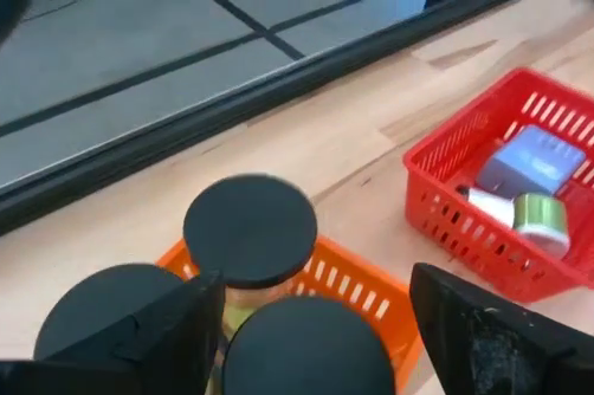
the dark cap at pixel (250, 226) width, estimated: 4.4 cm
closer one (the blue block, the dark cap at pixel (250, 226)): the dark cap
